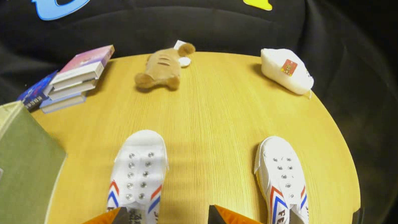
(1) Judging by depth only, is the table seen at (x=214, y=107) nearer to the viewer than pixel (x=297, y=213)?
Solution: No
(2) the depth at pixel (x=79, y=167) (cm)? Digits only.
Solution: 24.1
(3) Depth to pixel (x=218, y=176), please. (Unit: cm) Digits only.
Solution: 24.9
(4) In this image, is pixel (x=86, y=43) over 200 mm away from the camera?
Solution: Yes
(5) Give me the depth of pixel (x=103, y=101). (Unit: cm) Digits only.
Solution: 40.2
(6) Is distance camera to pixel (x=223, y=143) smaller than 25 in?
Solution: Yes
